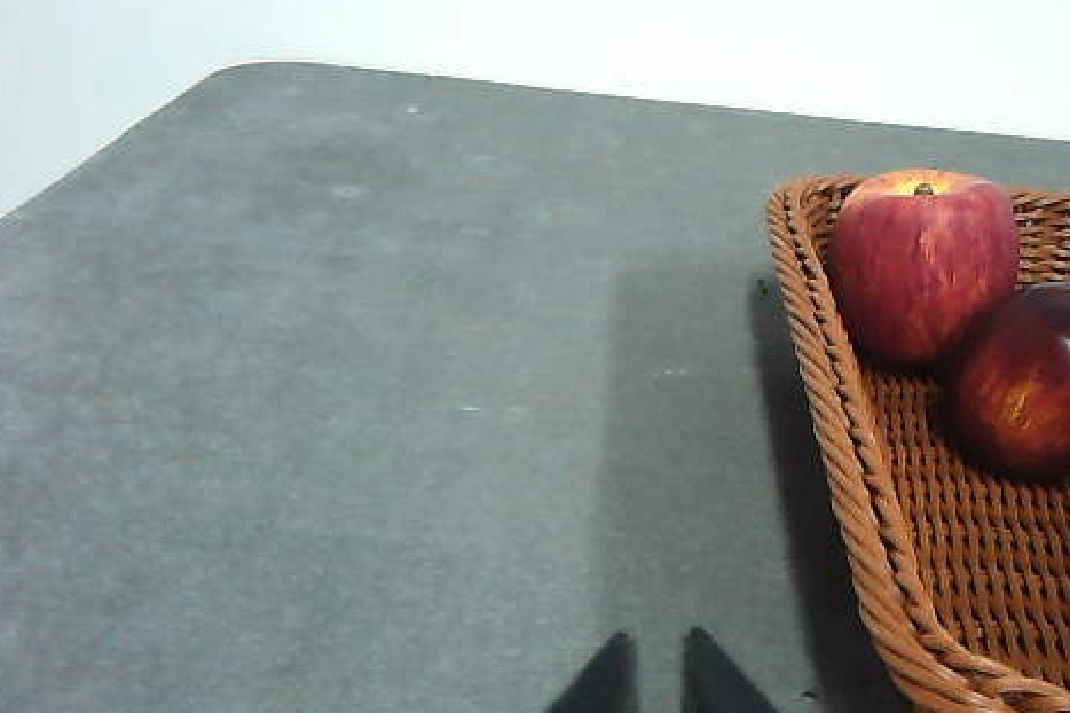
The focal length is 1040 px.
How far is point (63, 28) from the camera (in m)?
0.673
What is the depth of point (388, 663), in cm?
26.7
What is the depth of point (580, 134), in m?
0.638
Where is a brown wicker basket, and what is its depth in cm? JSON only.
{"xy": [972, 560], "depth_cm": 31.0}
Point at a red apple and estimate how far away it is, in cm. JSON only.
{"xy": [926, 239], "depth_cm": 36.4}
